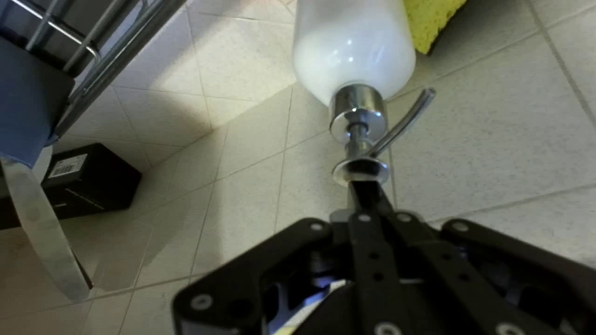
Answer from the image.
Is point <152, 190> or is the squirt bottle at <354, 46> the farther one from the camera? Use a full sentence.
Measured from the camera, the farther of point <152, 190> and the squirt bottle at <354, 46> is point <152, 190>.
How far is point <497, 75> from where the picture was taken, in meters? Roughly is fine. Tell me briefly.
Point <497, 75> is at a depth of 0.22 m.
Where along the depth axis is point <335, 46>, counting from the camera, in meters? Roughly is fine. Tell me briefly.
The distance from the camera to point <335, 46> is 0.18 m.
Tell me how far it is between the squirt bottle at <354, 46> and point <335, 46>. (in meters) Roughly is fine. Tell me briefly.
The squirt bottle at <354, 46> and point <335, 46> are 0.01 m apart.
